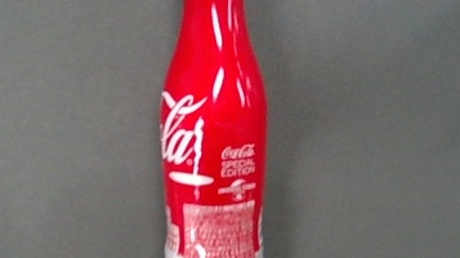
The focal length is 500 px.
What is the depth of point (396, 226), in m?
0.292
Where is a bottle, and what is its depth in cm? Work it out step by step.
Pixel: (213, 102)
Opposite edges: (160, 130), (266, 130)
Apparent size = 266 - 160 = 106 px
True size ≈ 5.0 cm
Distance from the camera = focal length * true size / apparent size = 500 * 5.0 / 106 = 23.6 cm
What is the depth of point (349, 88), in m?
0.272
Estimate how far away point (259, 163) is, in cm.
23.7
